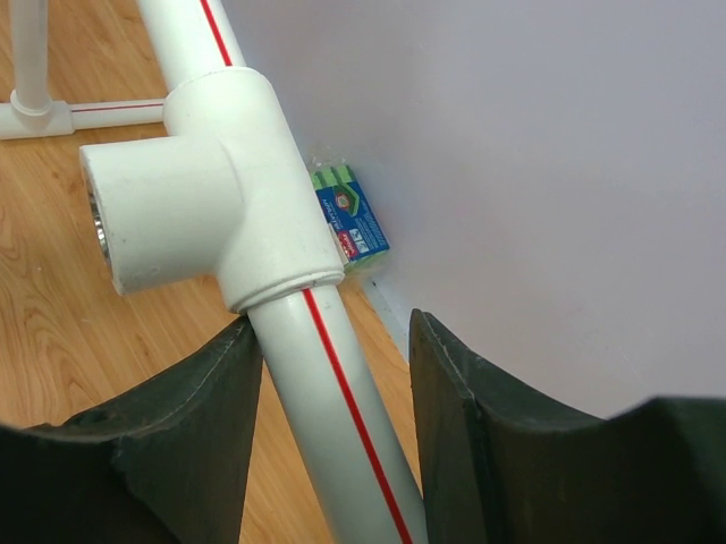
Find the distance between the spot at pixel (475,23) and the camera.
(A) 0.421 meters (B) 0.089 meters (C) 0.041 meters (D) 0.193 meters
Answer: (A) 0.421 meters
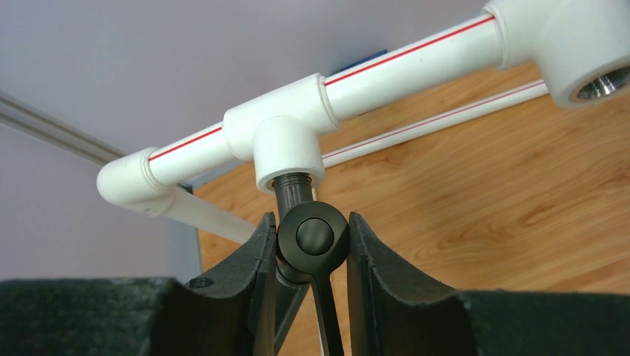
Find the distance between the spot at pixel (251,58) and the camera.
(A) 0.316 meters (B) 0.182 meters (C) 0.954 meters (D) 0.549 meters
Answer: (D) 0.549 meters
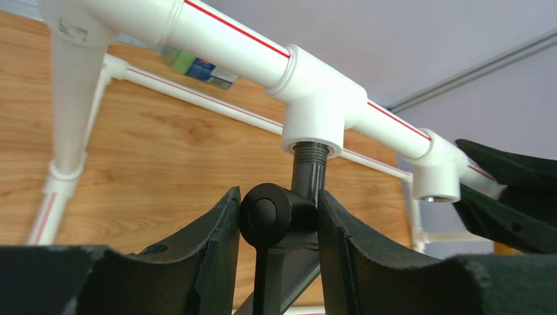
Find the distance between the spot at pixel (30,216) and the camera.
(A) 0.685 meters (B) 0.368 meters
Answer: (B) 0.368 meters
